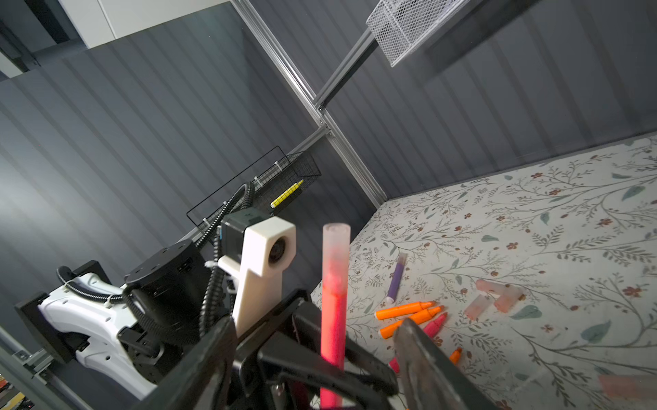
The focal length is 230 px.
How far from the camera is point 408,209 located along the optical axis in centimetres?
74.3

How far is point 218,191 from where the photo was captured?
2.389ft

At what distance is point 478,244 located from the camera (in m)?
0.44

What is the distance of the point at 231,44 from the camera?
823 mm

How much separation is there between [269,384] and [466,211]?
556mm

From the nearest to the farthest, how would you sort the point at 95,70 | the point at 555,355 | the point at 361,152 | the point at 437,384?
the point at 437,384 < the point at 555,355 < the point at 95,70 < the point at 361,152

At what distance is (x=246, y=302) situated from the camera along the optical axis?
0.516 ft

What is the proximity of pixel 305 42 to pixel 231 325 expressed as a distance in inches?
35.17

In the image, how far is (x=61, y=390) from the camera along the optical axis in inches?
21.24

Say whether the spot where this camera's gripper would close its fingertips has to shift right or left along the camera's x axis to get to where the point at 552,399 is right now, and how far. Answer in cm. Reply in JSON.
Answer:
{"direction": "right", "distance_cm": 23.4}

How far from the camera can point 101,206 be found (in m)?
0.60

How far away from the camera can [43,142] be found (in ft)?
1.88

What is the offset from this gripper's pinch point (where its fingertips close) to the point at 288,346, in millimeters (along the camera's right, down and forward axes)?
(-17, 39, 55)

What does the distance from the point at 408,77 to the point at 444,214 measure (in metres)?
0.36

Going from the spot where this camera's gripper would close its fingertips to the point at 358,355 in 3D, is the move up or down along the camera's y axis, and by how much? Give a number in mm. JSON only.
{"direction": "down", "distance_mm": 43}

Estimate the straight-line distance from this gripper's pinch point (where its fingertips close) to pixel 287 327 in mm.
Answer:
94

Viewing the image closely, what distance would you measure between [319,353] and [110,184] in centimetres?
72.6

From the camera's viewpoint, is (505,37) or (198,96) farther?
(198,96)

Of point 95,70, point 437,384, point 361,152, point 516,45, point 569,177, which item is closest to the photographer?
point 437,384

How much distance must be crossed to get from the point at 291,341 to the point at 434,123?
0.67 metres

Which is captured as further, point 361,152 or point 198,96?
point 361,152

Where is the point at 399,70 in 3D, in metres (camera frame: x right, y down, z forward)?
(0.227, -0.333, 0.627)

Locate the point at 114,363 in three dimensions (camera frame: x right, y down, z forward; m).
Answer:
(-0.307, 0.233, 0.349)

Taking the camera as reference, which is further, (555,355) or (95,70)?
(95,70)

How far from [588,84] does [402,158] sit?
436mm

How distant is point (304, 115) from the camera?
35.68 inches

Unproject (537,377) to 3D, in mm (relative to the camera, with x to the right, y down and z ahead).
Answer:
(237, 177, 245)
